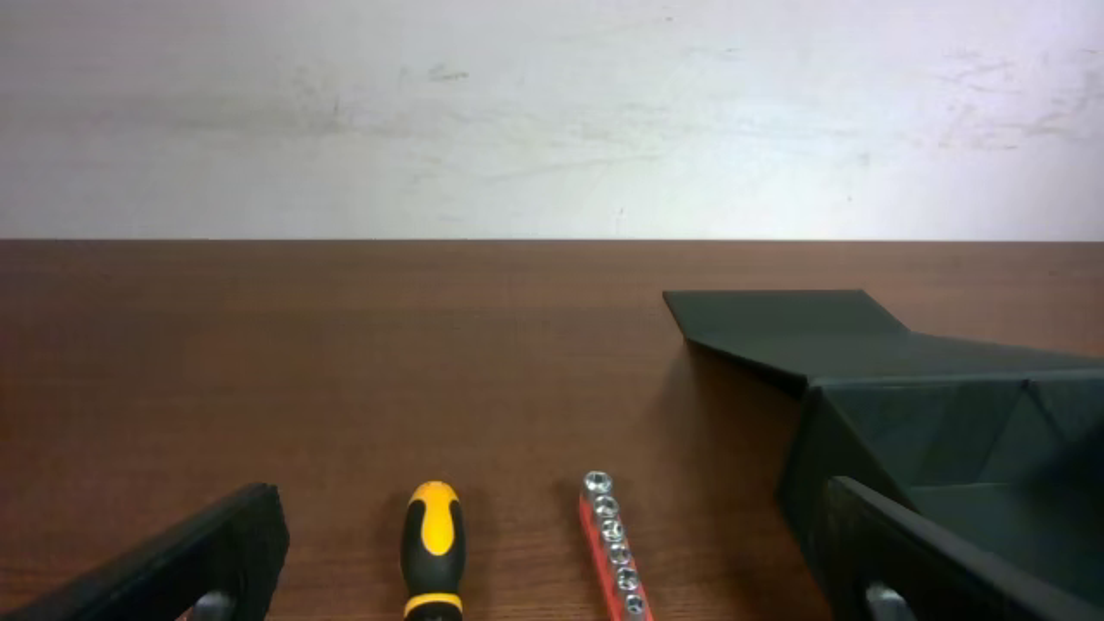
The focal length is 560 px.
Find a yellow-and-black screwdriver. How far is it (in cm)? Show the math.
Location: (432, 558)
Edges: (401, 551), (464, 551)
Span in pixels = 464 - 401 = 63 px
True span ≈ 2.9 cm
Depth = focal length × true span / span in pixels = 560 × 2.9 / 63 = 25.8 cm
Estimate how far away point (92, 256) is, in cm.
55.2
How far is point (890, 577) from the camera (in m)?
0.07
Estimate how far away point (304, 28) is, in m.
0.51
